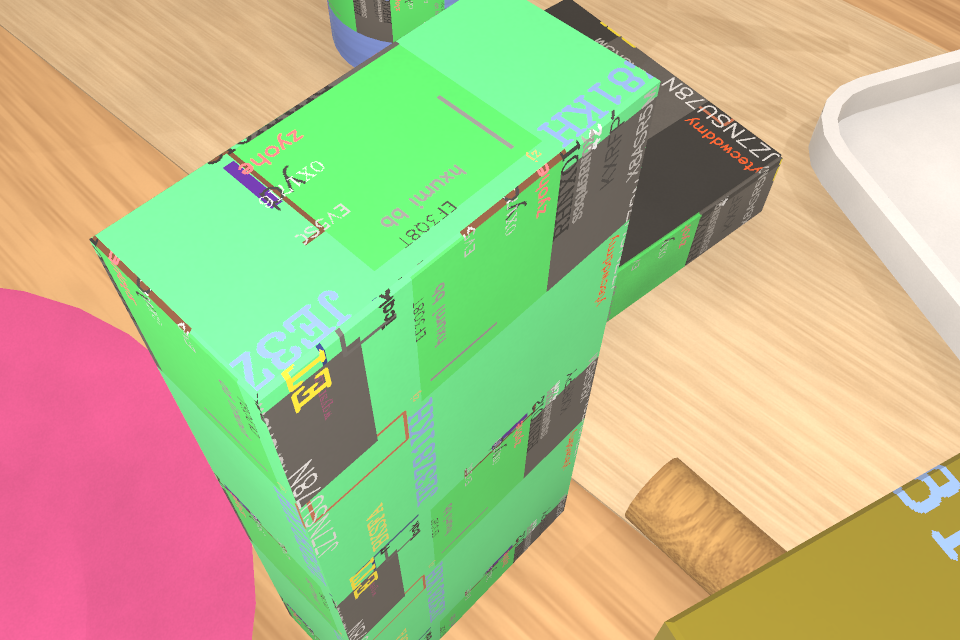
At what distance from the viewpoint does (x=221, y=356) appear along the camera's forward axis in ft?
0.393

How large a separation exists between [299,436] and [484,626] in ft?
0.558

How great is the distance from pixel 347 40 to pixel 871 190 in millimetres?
223

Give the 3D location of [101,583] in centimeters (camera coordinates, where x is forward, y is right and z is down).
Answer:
(28.1, -11.5, 8.0)

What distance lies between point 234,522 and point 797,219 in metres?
0.243

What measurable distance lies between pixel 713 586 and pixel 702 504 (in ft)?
0.077

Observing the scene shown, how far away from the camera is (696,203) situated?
1.094 ft

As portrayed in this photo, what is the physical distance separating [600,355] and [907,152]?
0.168 m

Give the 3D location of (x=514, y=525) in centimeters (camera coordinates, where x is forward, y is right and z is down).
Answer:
(26.2, 1.0, 5.8)

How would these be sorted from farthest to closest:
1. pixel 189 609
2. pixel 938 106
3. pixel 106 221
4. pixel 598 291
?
1. pixel 938 106
2. pixel 106 221
3. pixel 189 609
4. pixel 598 291

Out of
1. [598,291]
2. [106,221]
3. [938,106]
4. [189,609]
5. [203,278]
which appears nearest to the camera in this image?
[203,278]

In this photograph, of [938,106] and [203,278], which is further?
[938,106]

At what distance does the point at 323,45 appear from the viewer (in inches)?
16.76

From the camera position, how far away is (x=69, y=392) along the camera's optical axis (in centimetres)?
30.8

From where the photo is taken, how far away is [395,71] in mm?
151

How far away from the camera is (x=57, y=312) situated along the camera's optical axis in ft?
1.039

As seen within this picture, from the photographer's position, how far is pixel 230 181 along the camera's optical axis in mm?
137

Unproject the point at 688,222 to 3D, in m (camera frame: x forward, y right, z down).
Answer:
(0.330, 0.074, -0.035)

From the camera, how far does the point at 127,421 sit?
0.301 m

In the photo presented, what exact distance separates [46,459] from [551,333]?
199 mm

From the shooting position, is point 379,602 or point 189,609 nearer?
point 379,602

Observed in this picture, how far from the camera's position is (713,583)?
0.887ft
